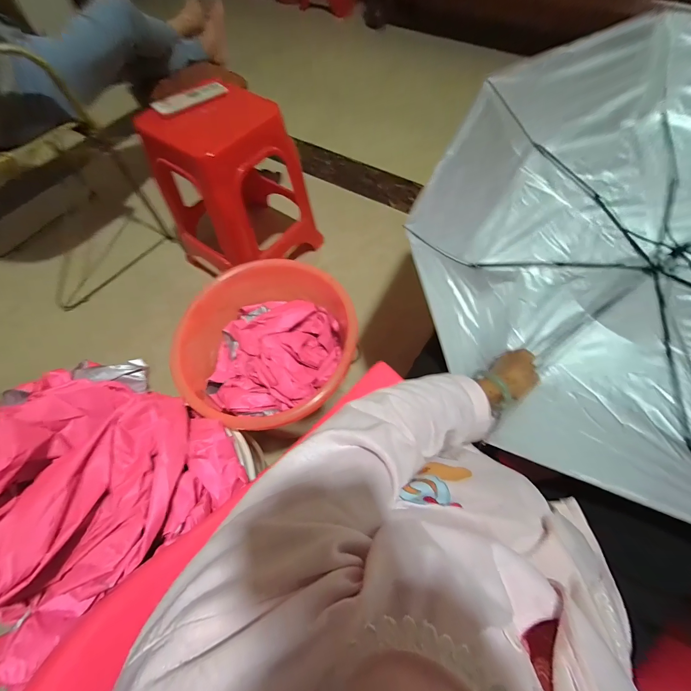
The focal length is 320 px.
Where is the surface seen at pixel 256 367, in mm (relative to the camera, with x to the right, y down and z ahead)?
(-193, 48, 690)

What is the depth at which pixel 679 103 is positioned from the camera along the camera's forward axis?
1.999ft

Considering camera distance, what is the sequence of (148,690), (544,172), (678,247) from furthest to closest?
(544,172) > (678,247) > (148,690)

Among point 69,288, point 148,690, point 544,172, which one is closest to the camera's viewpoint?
point 148,690

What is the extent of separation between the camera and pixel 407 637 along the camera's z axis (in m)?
0.144

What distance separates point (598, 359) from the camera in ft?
1.783

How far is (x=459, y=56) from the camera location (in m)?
1.884

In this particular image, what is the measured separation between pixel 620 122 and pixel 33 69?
1.320 m

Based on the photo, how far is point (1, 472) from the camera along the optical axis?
0.382 m

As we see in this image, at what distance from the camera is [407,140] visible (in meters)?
2.463

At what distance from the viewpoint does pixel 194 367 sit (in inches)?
26.14

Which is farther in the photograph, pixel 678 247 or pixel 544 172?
pixel 544 172

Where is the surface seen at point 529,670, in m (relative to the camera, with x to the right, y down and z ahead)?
(0.115, 0.203, 0.198)

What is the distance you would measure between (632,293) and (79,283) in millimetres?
1601

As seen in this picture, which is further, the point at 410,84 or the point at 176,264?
the point at 410,84

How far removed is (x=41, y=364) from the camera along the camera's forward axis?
115.2 cm

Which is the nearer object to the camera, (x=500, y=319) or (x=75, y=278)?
(x=500, y=319)

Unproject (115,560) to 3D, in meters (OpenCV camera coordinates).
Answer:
(-0.292, 0.273, 0.402)

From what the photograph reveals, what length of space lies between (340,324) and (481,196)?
389mm

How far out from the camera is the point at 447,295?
1.764 ft

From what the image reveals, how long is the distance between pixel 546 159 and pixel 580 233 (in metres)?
0.172

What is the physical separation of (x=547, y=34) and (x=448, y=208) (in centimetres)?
191.4

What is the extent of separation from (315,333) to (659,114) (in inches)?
32.75
